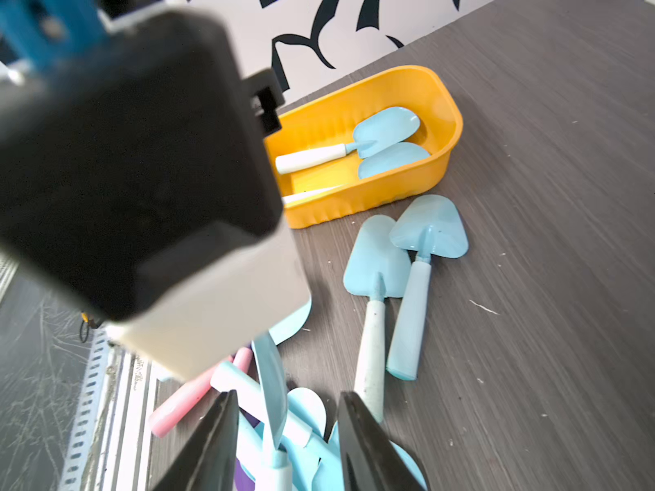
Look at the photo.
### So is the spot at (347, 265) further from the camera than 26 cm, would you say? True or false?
true

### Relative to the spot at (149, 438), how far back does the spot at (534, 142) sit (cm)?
5.6 cm

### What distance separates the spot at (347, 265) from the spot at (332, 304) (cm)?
4.7 cm

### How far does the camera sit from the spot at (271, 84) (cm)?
10.8 cm

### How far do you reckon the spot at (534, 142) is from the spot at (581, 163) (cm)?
4.7 cm

